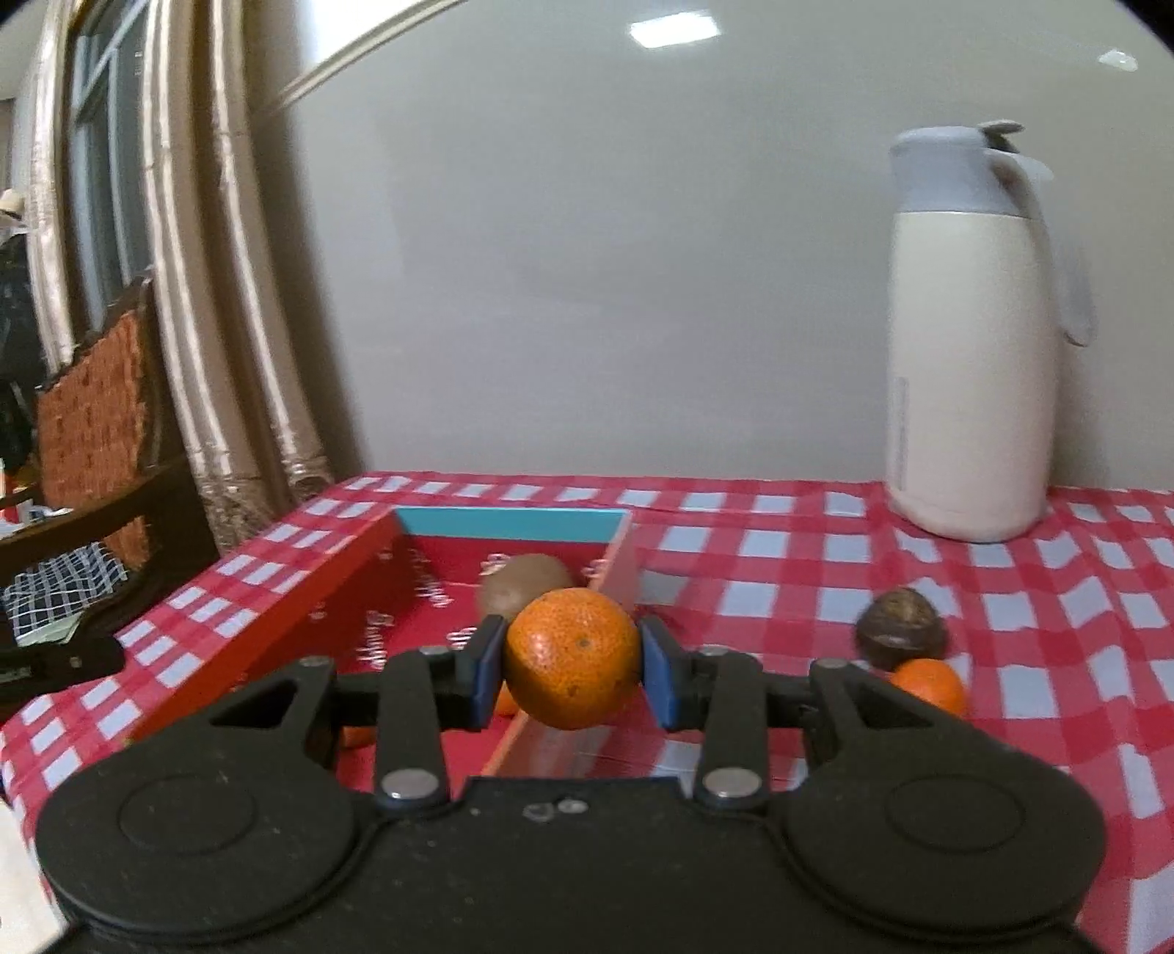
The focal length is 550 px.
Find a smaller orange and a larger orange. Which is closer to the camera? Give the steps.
Smaller orange: at (931, 680), depth ≈ 16.5 cm
Larger orange: at (572, 647), depth ≈ 11.5 cm
Comparison: 11.5 < 16.5
Closer to the camera: larger orange
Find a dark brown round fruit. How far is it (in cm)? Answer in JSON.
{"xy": [902, 627], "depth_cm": 20.7}
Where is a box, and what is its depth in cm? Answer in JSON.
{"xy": [401, 588], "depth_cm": 34.1}
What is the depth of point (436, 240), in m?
0.507
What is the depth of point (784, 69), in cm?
30.6
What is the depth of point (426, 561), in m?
0.352
